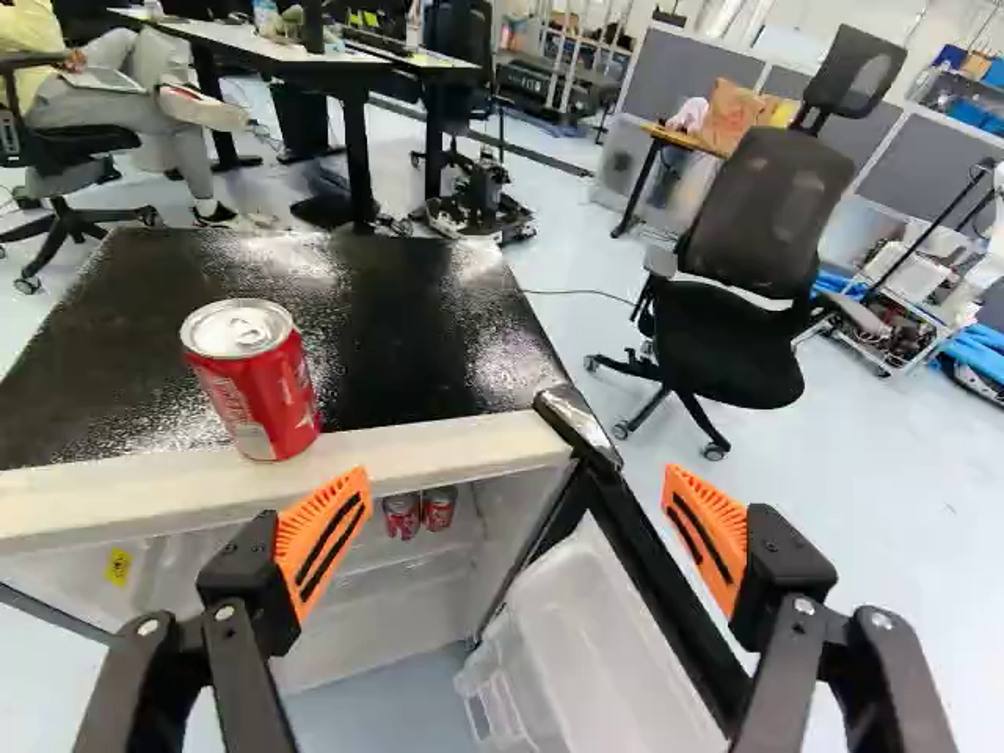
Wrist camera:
[request] Next: overall length of the red drink can.
A: 202 millimetres B: 61 millimetres C: 111 millimetres
[reply] C
[request] Please identify which of the red drink can and the black office chair is nearest the camera.
A: the red drink can B: the black office chair
[reply] A
[request] Compute the norm of the vector from the desk to the black office chair.
A: 1707 millimetres B: 3359 millimetres
[reply] A
